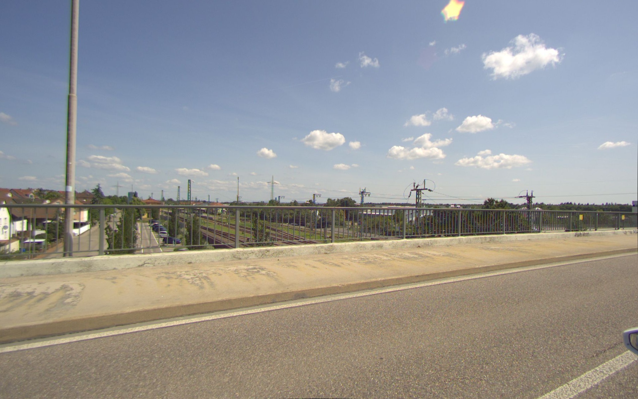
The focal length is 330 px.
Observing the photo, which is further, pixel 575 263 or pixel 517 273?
pixel 575 263

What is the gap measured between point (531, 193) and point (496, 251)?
43036 millimetres

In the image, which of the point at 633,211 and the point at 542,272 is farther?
the point at 633,211

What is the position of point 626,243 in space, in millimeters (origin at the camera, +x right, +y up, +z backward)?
(10761, -1399, -11558)

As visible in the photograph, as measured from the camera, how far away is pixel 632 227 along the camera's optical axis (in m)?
18.0

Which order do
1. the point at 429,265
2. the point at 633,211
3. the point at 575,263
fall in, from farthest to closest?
the point at 633,211 → the point at 575,263 → the point at 429,265

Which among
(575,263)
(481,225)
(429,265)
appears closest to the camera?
(429,265)

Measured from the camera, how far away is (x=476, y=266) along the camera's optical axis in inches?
286

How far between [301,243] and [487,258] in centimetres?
448

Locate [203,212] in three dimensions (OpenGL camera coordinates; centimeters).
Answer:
(-248, -21, -686)

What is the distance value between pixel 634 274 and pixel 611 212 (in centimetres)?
1320

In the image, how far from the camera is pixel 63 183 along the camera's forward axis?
5.90 metres

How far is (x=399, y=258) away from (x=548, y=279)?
2878 millimetres

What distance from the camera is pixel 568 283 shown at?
6.12 m

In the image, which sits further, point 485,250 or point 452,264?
point 485,250

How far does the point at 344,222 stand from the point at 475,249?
3776 mm

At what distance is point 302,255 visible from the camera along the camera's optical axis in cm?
753

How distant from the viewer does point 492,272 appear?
692cm

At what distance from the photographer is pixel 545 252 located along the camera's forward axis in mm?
8891

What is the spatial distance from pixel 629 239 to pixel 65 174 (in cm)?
1806

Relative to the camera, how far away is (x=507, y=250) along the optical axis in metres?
9.10

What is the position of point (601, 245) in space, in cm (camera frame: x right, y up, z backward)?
(911, -136, -1065)

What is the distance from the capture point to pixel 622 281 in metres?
6.49
